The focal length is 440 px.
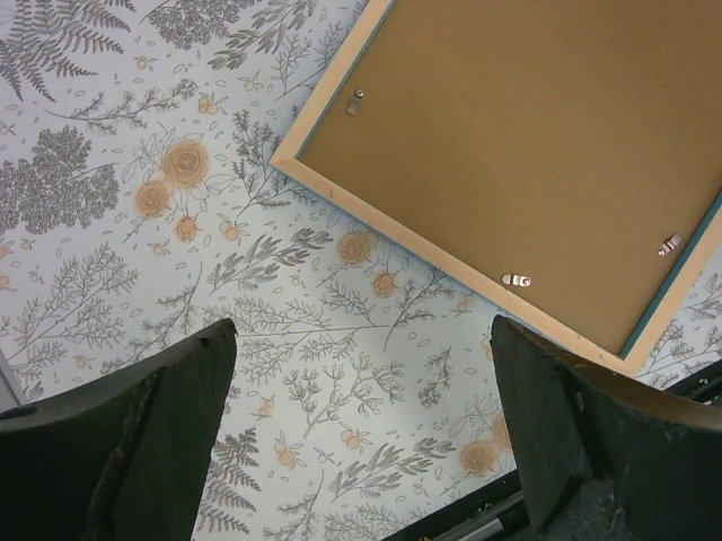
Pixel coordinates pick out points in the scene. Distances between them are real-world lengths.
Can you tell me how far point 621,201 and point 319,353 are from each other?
27.6 cm

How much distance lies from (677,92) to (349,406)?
37.1 cm

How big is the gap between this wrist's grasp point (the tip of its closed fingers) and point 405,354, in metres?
0.227

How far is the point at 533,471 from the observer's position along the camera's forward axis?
4.41 inches

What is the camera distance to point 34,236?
0.374 meters

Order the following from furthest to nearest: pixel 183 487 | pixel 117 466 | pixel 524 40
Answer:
1. pixel 524 40
2. pixel 183 487
3. pixel 117 466

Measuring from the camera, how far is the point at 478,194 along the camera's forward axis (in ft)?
1.173

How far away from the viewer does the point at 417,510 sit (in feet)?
1.206

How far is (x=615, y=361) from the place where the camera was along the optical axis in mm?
346

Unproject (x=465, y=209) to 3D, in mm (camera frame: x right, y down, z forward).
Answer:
(79, -51, 358)

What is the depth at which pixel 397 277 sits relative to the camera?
0.368m

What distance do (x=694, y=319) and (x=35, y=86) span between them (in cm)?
59.0

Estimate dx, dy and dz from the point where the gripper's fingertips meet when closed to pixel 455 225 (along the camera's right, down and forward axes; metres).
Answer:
(0.073, -0.057, 0.209)

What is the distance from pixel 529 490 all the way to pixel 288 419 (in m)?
0.286

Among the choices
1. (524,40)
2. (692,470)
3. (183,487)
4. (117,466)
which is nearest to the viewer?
(692,470)

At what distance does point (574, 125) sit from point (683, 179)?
0.322 ft

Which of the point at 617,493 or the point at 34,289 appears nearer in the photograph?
the point at 617,493

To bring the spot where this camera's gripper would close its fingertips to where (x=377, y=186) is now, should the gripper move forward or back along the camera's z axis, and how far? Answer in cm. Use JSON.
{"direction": "forward", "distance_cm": 21.0}

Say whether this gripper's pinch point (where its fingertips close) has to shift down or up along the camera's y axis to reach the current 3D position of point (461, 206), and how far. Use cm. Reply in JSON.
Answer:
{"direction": "up", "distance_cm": 7.2}

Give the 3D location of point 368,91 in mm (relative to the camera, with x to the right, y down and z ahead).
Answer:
(0, -147, 359)

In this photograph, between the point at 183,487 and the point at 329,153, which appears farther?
the point at 329,153

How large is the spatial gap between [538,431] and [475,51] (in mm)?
335

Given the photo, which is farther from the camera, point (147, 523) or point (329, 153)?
point (329, 153)

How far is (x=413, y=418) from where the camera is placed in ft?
1.207

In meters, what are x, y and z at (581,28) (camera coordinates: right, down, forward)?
(0.174, -0.198, 0.357)

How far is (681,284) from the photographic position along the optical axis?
344 millimetres

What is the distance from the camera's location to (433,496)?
36.7 cm
